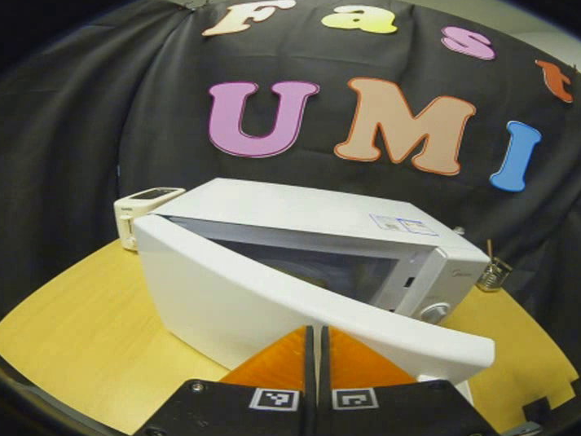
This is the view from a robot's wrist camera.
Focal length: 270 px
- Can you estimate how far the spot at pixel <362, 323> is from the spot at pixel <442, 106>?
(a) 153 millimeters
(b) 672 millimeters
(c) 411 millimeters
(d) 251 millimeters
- b
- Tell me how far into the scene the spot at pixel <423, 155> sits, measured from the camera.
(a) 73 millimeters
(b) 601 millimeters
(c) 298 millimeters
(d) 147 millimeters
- b
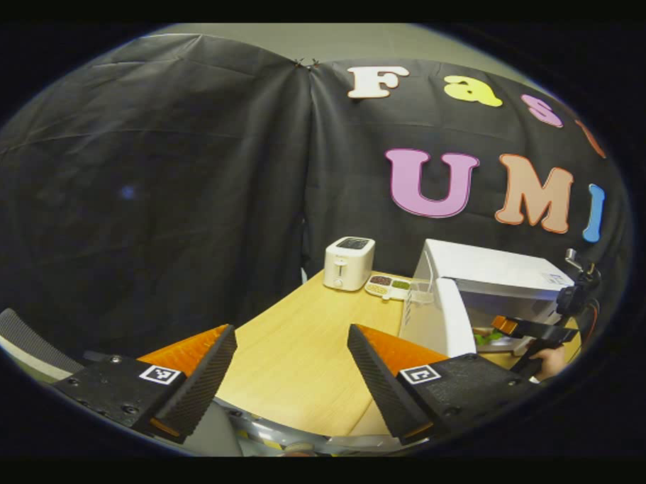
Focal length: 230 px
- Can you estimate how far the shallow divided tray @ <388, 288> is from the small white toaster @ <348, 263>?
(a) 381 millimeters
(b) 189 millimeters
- b
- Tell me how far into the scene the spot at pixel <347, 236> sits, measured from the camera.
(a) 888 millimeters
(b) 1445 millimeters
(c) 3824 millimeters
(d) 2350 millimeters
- a
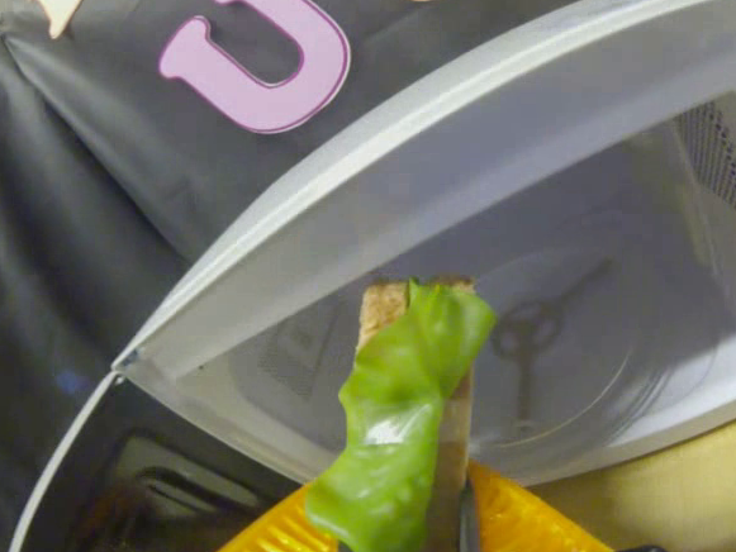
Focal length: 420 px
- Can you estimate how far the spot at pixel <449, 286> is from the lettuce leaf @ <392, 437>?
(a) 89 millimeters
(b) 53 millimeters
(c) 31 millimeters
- b
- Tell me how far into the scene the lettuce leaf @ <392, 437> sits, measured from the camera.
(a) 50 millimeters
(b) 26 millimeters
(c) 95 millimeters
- c
